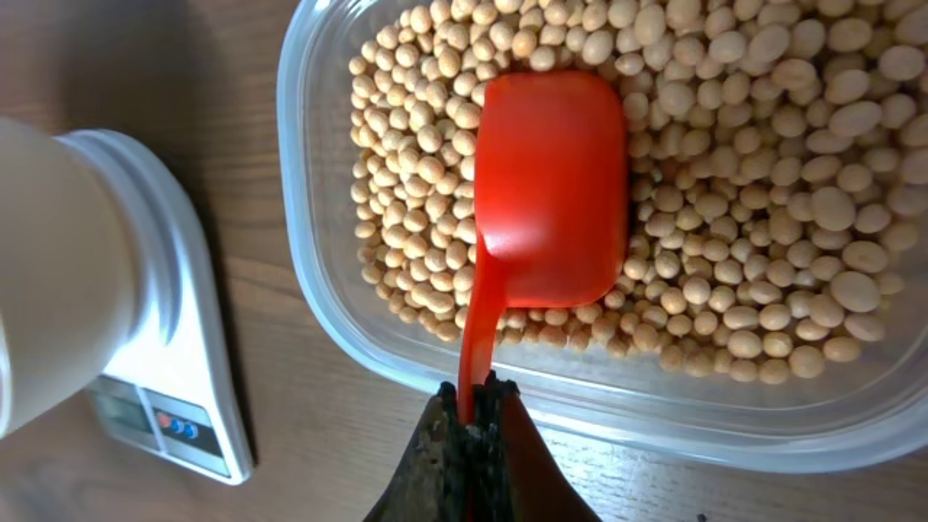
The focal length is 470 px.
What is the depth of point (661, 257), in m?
0.11
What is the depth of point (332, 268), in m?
0.14
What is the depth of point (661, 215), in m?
0.11
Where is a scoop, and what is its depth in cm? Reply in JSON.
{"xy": [553, 179], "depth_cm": 10.3}
